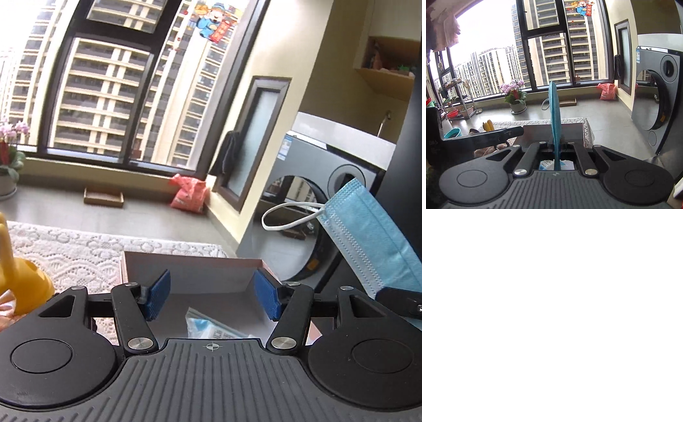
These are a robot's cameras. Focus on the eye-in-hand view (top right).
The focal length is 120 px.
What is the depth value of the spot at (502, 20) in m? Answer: 1.49 m
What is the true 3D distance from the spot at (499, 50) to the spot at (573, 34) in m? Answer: 1.30 m
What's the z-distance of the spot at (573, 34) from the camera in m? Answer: 1.59 m
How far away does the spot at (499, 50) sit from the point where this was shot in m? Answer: 1.79 m
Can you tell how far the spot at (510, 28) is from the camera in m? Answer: 1.58 m
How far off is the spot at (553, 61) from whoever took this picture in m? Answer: 1.84 m
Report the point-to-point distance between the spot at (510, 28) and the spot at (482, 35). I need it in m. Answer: 0.63 m
